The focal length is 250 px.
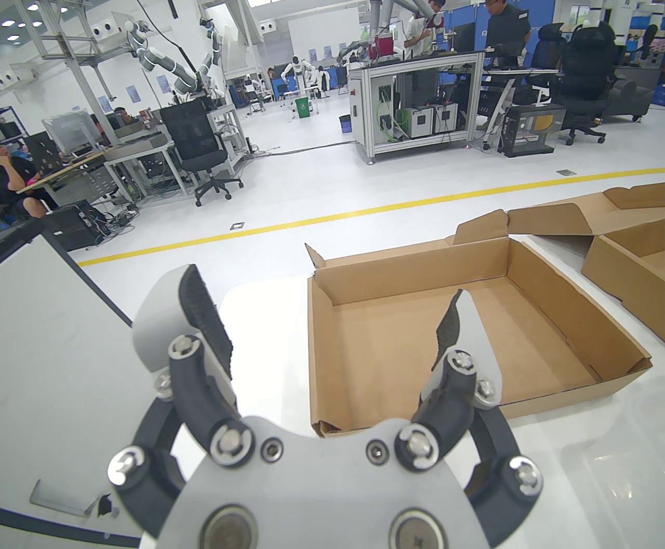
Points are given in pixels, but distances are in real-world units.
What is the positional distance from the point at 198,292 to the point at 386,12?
362.0 centimetres

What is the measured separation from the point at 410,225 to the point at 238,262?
51.82 inches

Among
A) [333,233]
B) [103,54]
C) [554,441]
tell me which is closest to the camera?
[554,441]

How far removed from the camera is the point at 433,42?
237.6 cm

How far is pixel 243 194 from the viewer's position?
2.88m

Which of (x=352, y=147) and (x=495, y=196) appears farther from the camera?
(x=352, y=147)

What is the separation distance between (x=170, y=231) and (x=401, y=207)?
225.5 cm

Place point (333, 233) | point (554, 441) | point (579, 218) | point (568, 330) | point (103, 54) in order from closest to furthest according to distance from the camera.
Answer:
point (554, 441) < point (568, 330) < point (579, 218) < point (333, 233) < point (103, 54)

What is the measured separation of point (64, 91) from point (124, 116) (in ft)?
2.79

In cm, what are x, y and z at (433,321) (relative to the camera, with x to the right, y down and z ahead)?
(15.8, 6.3, 35.7)

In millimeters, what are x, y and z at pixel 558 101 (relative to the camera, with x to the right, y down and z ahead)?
(2327, -1754, 2226)

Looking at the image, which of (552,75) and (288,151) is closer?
(552,75)

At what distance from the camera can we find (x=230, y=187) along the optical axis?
315.2 centimetres

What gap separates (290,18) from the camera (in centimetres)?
502.7

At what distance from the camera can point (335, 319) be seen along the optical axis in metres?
0.39

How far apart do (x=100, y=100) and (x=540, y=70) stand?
575.3 cm

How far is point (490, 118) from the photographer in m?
2.65

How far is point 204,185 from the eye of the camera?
2.98 metres

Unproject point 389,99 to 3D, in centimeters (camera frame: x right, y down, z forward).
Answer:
(71.1, -192.6, 260.7)

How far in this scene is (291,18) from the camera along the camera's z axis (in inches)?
197.78

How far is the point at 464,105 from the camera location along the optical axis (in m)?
2.77

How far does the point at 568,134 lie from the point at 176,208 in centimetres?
470.9

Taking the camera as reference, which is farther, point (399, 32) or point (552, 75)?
point (399, 32)
